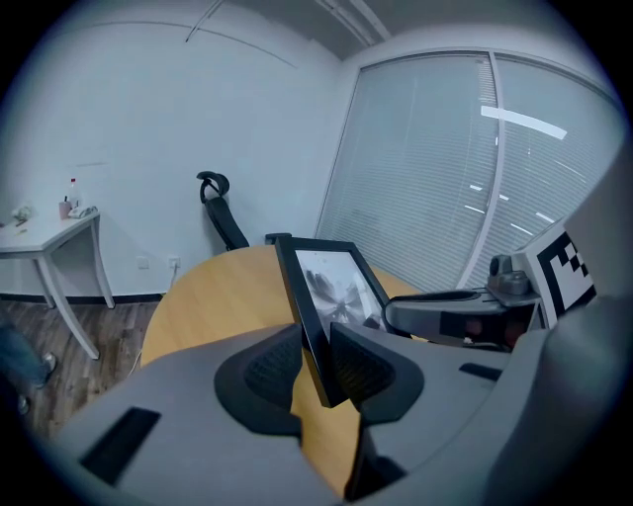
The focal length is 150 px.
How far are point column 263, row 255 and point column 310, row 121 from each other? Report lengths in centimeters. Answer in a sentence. The actual distance between point column 263, row 255 and point column 310, row 121 is close to 143.0 centimetres.
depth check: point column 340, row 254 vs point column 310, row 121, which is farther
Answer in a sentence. Of point column 340, row 254 and point column 310, row 121, the one with the larger depth is point column 310, row 121.
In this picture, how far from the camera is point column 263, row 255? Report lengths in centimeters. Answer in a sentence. The estimated depth of point column 263, row 255 from the camera is 67.0 centimetres.
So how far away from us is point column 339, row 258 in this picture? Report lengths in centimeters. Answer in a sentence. The distance from the camera to point column 339, row 258 comes out to 16.0 centimetres.
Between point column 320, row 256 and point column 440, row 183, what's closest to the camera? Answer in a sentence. Between point column 320, row 256 and point column 440, row 183, the lens is nearest to point column 320, row 256.
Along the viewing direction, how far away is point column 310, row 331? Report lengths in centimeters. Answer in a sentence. The camera is separated from point column 310, row 331 by 10.7 centimetres.
